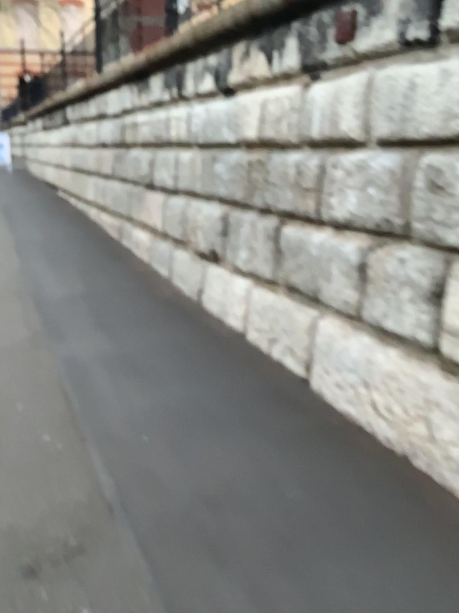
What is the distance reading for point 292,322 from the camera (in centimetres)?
488

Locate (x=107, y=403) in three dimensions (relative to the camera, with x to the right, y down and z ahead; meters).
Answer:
(-0.68, 0.53, 4.17)

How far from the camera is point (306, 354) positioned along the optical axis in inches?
182

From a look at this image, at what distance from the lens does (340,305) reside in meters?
4.26

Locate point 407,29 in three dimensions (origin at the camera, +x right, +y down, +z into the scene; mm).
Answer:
(856, -1332, 3621)

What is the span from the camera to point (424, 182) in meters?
3.43

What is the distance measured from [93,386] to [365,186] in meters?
1.93

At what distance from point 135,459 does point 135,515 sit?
53 centimetres

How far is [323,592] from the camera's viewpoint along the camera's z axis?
98.0 inches

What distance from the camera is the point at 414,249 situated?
3.55 meters

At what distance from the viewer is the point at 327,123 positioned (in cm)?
441

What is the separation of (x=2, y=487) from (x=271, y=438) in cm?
128

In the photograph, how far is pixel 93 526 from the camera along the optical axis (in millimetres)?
2869

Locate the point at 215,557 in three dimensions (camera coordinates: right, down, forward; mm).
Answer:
(-50, 872, 2674)

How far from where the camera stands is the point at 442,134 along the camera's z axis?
3334 mm

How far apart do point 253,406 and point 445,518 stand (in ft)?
4.59
